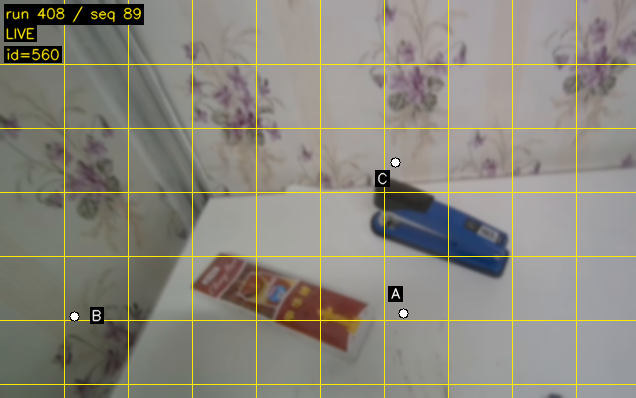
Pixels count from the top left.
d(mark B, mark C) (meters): 0.39
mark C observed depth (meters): 0.47
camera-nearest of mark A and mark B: mark A
